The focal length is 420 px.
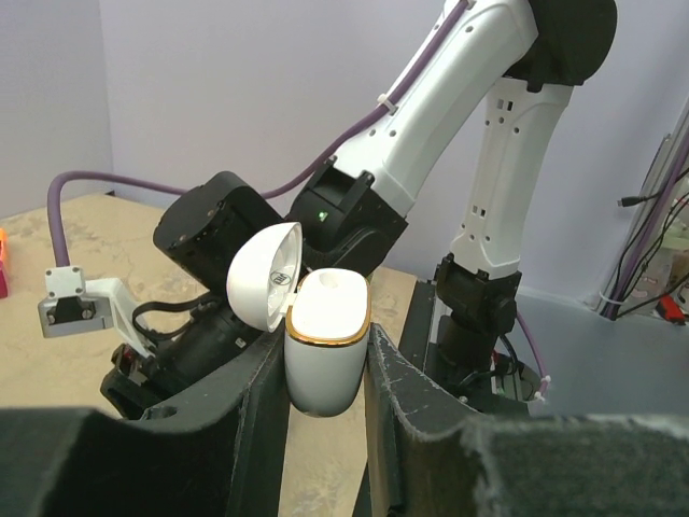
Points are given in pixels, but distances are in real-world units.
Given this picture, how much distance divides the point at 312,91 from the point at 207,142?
247 millimetres

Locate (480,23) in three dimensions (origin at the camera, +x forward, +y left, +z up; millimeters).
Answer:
(292, -91, 168)

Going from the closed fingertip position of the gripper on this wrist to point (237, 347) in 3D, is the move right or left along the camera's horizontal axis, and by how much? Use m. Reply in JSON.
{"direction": "left", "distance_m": 0.068}

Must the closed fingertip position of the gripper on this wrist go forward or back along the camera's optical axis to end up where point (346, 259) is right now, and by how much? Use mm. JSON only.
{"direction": "forward", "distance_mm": 139}

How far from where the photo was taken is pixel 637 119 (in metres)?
0.631

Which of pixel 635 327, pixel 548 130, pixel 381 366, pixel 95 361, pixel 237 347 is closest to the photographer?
pixel 381 366

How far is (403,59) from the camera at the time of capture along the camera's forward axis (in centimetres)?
68.2

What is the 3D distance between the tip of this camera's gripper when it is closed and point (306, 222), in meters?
0.175

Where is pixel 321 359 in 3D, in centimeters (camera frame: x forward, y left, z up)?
(10.4, 0.7, -2.4)

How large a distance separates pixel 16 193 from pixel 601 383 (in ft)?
3.190

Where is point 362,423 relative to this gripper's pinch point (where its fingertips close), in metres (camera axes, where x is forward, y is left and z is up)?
(0.285, -0.019, -0.143)

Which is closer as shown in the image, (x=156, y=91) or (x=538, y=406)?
(x=538, y=406)

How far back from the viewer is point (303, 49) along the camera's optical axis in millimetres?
722

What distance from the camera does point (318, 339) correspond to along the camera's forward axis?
0.103 metres

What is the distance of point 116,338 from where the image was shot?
485 millimetres

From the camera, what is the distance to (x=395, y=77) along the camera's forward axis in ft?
2.284

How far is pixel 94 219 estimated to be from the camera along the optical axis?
2.502 ft

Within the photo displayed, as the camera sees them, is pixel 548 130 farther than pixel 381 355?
Yes

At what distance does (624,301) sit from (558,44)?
1.824 ft

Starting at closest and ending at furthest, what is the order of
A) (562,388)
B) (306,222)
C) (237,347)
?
(237,347) → (306,222) → (562,388)

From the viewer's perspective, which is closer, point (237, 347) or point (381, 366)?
point (381, 366)

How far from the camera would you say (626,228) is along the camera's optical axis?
27.24 inches

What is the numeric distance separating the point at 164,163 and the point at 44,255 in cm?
33.3

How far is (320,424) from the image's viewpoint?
1.386 ft

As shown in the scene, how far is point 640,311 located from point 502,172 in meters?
0.527

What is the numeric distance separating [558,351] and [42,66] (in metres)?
0.955

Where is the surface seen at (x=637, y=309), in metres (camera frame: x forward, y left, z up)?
(0.728, -0.503, -0.084)
